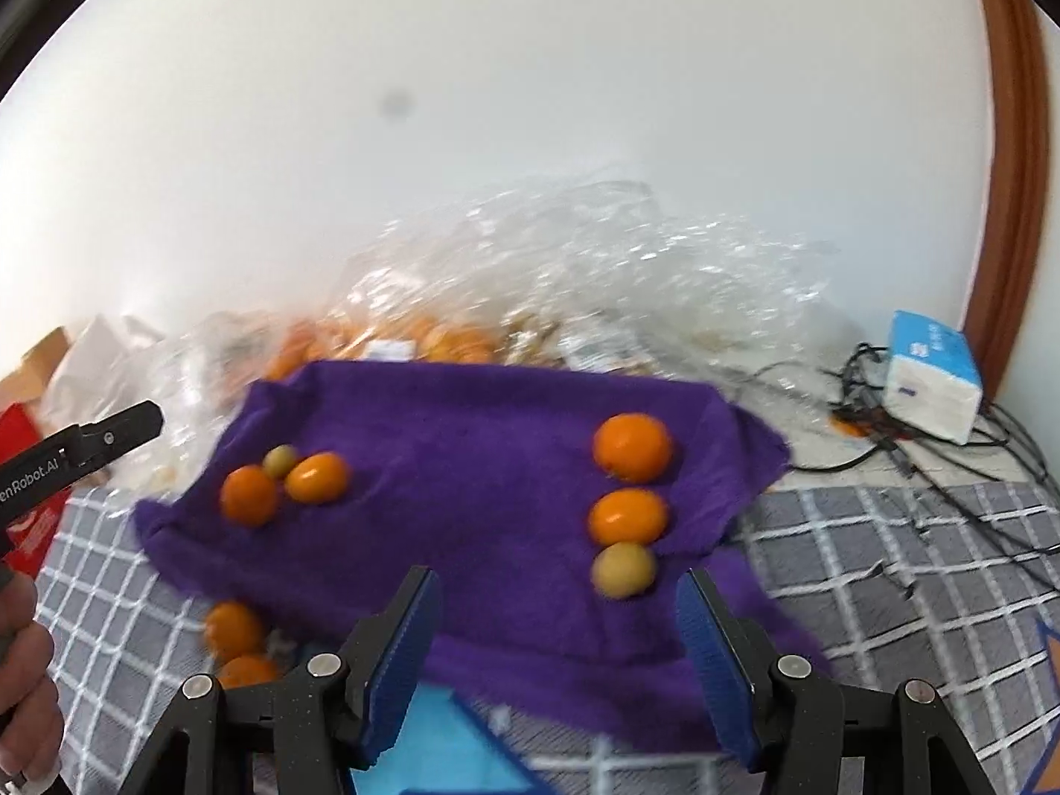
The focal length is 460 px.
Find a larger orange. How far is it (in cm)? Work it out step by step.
Location: (633, 446)
Opposite edges: (593, 447), (672, 447)
Apparent span = 672 - 593 = 79 px
Actual span ~ 4.4 cm
Depth = focal length * actual span / apparent span = 460 * 4.4 / 79 = 25.6 cm
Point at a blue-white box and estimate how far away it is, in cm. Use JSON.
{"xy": [931, 385], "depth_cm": 27.4}
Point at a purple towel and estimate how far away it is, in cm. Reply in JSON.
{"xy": [476, 479], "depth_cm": 27.8}
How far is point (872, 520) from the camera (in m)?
0.23
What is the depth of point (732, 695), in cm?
6.7
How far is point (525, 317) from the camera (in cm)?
37.2
